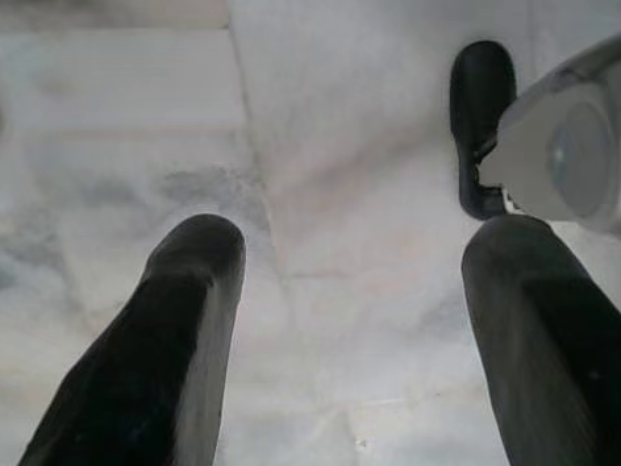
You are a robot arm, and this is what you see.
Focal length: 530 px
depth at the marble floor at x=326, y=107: 57.3 centimetres
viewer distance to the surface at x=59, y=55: 57.8 centimetres
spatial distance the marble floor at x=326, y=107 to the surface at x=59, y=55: 29.8 centimetres
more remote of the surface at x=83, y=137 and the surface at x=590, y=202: The surface at x=83, y=137
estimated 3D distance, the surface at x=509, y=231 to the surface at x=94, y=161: 59.2 centimetres
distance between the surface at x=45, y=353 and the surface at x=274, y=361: 29.7 centimetres
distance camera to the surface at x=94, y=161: 60.7 centimetres
